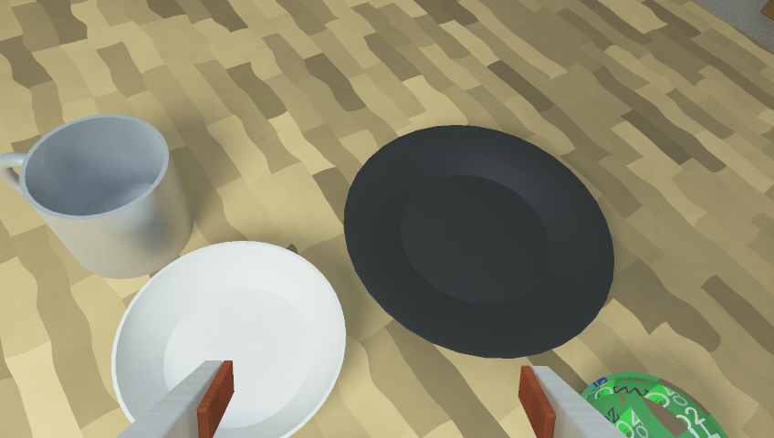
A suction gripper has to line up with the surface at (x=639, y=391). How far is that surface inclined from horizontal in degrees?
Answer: 56
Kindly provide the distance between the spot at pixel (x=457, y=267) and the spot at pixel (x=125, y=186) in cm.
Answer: 26.5
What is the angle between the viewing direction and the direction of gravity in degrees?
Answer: 34
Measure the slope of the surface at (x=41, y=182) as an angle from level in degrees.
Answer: 90
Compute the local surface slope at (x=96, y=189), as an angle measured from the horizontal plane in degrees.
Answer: 90
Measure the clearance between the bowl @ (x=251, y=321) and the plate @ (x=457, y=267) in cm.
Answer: 2.9
